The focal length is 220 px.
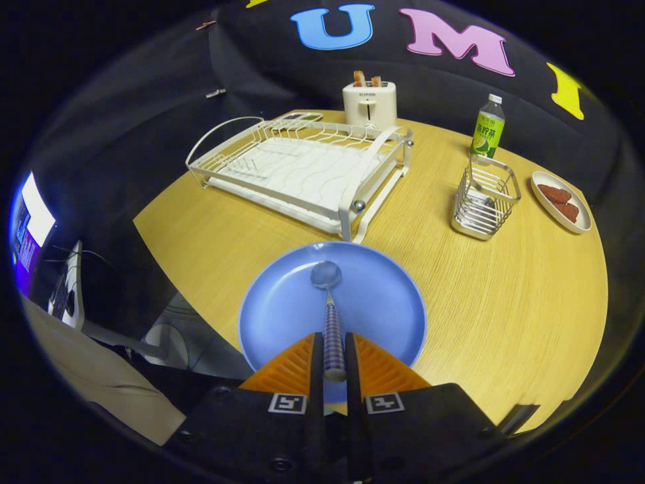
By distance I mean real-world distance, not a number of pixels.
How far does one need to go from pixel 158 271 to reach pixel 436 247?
1.39 meters

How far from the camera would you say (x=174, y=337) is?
104.3cm

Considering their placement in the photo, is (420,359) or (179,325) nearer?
(420,359)

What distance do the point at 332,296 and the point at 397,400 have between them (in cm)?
17.9

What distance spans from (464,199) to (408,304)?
0.554ft

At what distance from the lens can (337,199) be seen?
33.3 cm

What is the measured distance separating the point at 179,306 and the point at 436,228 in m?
1.56

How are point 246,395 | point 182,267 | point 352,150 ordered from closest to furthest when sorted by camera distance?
point 246,395, point 182,267, point 352,150

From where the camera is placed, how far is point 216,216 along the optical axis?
1.258ft

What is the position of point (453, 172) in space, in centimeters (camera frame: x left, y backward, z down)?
(-26.4, -37.2, -16.7)

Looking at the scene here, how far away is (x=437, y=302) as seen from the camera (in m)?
0.22

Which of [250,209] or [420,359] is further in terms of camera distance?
[250,209]

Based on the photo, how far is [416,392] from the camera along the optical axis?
2.35 inches

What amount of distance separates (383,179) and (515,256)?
25.5 cm

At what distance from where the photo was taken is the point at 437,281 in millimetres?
235

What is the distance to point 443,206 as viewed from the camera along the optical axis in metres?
0.32

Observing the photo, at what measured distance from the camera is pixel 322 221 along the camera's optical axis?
11.22 inches

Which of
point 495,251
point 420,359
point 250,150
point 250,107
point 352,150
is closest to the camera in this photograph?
point 420,359

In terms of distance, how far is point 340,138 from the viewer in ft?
1.61

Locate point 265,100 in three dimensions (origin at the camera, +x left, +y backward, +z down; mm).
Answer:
(277, -795, -754)

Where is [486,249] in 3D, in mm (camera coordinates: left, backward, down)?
(-229, -248, 9)

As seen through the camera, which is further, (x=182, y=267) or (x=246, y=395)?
(x=182, y=267)

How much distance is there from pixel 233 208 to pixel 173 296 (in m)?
1.28
